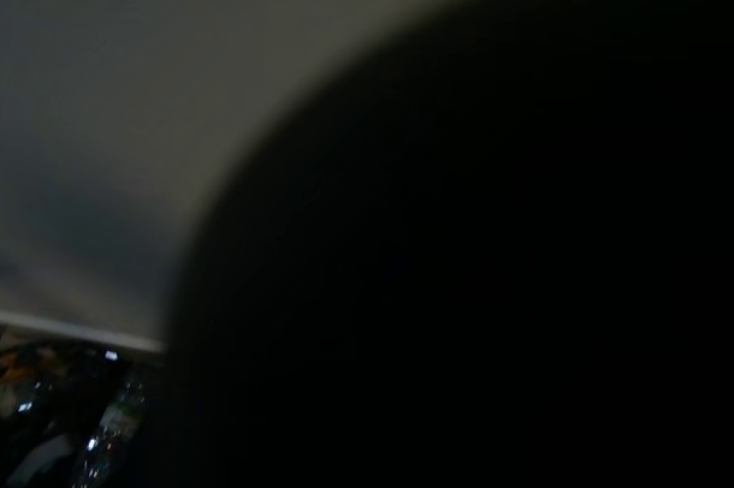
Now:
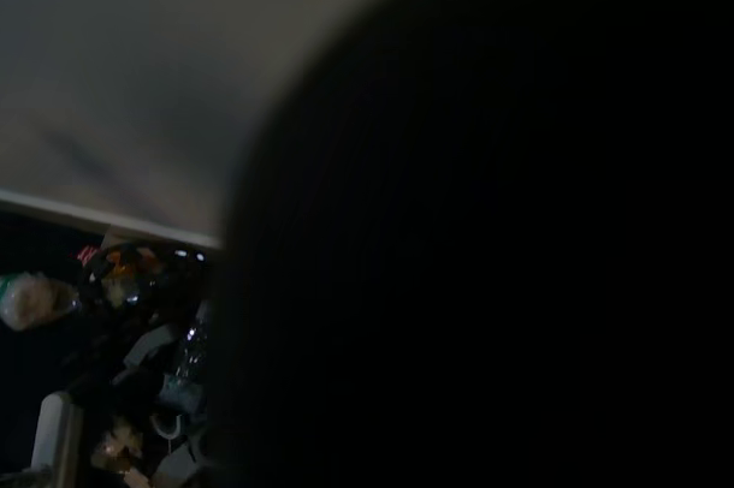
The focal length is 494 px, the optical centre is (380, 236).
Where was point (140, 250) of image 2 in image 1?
[40, 351]
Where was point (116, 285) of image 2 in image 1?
[7, 391]
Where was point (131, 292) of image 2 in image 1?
[25, 399]
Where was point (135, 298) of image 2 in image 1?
[28, 406]
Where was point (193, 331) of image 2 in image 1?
[94, 439]
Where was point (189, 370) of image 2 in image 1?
[88, 486]
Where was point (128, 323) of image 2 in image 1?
[17, 436]
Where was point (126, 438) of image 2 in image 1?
out of view
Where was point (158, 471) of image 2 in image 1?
out of view
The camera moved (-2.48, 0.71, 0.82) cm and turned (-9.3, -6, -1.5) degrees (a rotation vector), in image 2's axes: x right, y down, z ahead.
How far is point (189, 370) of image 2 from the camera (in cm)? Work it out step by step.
Match in image 1: (88, 486)
Lens distortion: small
Corrected for the turn = (88, 486) rotated by (9.3, 6, 1.5) degrees = (164, 376)
Shift in x = 164 - 189 = -25 px
Pixels from centre = 164 - 380 = -216 px
Depth = (focal length * move right - pixels from centre * move ahead) / shift = (494 * (-2.48) - (-216) * 0.82) / (-25) = (-1225.12 - (-177.12)) / (-25) = -1048 / (-25) = 41.9 cm
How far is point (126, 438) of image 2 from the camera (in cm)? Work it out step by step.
Match in image 1: out of view, so can't triangulate
Estimated depth ~ 40.5 cm
